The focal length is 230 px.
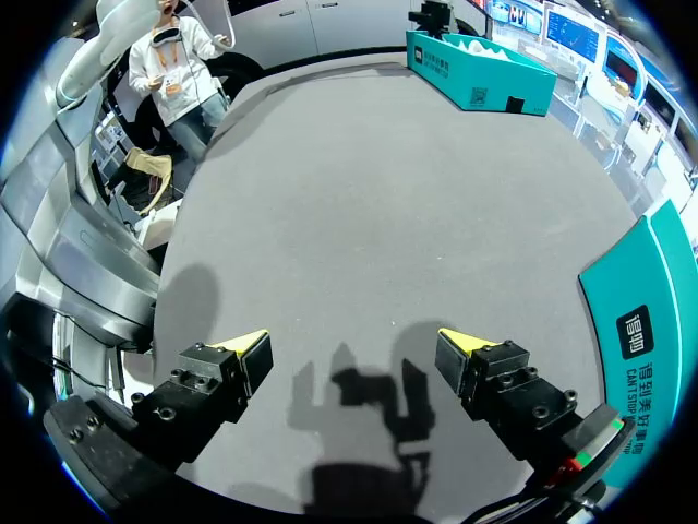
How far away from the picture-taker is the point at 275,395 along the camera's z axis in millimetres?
193

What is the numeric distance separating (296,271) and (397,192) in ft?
0.541

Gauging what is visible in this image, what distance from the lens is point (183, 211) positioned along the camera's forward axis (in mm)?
357

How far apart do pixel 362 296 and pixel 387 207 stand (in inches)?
4.67

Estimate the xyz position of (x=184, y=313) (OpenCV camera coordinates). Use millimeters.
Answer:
(-235, 87, 251)

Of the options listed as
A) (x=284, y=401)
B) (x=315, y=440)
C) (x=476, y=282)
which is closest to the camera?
(x=315, y=440)

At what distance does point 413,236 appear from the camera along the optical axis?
263mm

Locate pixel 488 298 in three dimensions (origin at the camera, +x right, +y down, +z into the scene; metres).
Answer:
(0.143, 0.050, 0.213)

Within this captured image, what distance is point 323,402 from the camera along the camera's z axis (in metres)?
0.187

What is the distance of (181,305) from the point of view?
25.8 centimetres

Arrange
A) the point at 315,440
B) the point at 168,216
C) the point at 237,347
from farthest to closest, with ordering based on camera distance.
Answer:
the point at 168,216 → the point at 315,440 → the point at 237,347

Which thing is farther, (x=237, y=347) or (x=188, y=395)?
(x=237, y=347)

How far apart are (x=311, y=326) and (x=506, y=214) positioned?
281 millimetres

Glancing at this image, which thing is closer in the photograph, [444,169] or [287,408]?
[287,408]

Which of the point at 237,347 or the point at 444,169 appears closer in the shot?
the point at 237,347

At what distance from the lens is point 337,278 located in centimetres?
25.0

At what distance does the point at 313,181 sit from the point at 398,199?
0.424 feet

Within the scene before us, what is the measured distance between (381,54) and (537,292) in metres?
1.024

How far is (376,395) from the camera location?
0.605 ft

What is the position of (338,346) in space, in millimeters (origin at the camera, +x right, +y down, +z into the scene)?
(-15, 94, 214)

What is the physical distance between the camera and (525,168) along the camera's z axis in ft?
0.973

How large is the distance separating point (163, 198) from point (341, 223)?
2005 mm

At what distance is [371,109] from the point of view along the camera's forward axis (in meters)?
0.425
